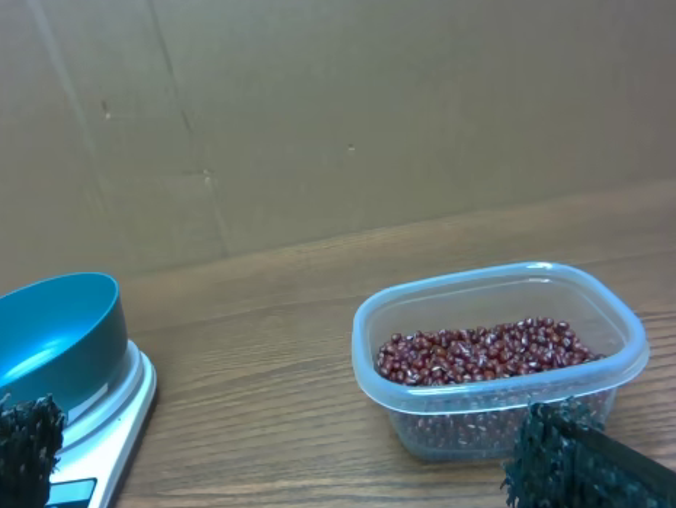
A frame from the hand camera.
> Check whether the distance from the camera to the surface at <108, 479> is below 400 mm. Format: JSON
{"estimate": true}
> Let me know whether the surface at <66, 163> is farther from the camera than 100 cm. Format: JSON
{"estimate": false}
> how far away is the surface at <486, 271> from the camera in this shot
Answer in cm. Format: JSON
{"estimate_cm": 34.5}
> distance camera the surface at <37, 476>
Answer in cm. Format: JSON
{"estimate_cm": 8.2}
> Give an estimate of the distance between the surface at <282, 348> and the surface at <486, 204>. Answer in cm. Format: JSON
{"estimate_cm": 33.1}
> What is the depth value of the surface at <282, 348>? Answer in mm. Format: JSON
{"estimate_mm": 432}
